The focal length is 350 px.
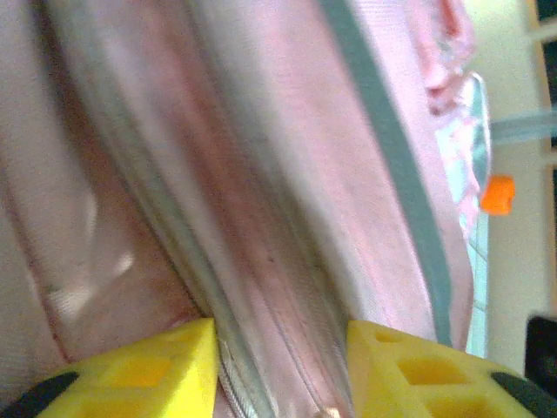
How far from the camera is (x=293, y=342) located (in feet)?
0.321

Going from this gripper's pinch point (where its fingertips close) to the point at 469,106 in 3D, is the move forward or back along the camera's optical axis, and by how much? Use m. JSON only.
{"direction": "forward", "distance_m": 0.165}

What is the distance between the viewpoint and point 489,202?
0.638m

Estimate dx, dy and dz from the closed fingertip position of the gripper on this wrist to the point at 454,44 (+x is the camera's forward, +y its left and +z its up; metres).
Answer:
(0.153, -0.127, 0.154)

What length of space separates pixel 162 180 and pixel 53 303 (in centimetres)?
3.3

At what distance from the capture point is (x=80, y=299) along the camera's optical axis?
0.233ft

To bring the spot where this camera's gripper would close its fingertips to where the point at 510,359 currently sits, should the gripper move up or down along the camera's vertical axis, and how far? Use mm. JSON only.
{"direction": "down", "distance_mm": 255}

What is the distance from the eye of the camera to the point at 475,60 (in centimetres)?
63.2

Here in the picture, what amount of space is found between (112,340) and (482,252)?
73.5 cm

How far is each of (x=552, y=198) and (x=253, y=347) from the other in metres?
0.850

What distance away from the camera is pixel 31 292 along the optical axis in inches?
2.57

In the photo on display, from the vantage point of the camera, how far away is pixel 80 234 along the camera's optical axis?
72 millimetres

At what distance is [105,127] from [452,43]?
258mm

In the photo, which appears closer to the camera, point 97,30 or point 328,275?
point 97,30

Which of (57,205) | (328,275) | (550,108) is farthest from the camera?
(550,108)

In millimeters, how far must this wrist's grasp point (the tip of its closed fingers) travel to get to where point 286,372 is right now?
13

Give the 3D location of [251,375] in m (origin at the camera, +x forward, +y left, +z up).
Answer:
(0.093, 0.007, -0.045)

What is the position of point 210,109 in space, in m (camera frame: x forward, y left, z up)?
(0.083, 0.016, 0.025)

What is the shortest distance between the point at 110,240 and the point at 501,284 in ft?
2.709

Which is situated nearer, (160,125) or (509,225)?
(160,125)

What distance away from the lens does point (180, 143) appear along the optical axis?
8.0cm

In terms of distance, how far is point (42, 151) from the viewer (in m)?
0.068

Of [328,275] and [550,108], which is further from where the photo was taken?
[550,108]

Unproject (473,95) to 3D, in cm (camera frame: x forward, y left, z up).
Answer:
(27.0, -15.5, 9.1)

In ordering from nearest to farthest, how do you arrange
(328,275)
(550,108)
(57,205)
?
1. (57,205)
2. (328,275)
3. (550,108)

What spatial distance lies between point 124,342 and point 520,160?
91.6 centimetres

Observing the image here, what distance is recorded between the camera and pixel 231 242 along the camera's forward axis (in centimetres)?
8.8
